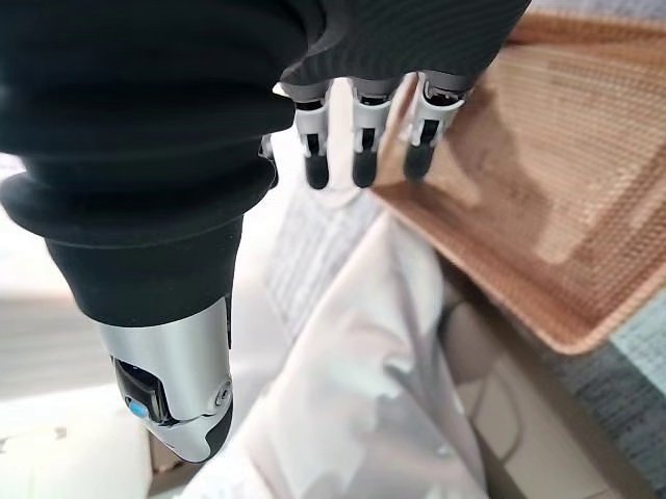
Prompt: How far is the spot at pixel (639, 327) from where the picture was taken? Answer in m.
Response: 0.476m

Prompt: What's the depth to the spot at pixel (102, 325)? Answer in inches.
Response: 2.5in

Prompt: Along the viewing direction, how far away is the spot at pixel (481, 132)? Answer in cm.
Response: 52.2cm

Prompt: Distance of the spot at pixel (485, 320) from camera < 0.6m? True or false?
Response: true

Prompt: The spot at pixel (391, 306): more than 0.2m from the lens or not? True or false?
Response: true

